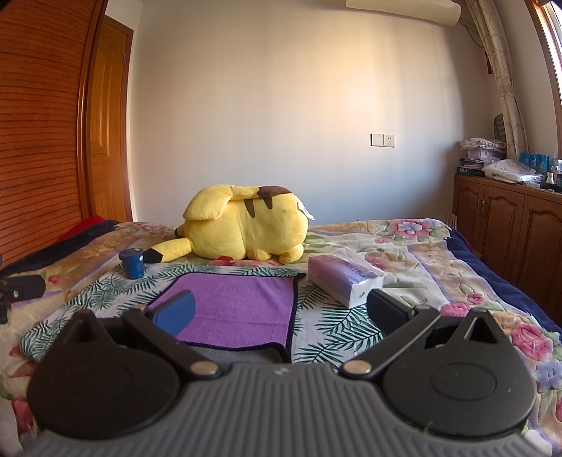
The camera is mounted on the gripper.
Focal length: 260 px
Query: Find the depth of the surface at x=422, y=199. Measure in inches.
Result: Roughly 63.0 inches.
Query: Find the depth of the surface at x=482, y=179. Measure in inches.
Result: Roughly 46.6 inches.
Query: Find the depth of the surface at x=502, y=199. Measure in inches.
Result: Roughly 39.5 inches.
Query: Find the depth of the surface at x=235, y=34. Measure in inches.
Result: Roughly 56.3 inches.
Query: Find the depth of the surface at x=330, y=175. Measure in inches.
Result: Roughly 64.7 inches.
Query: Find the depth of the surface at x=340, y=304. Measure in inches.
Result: Roughly 18.4 inches.
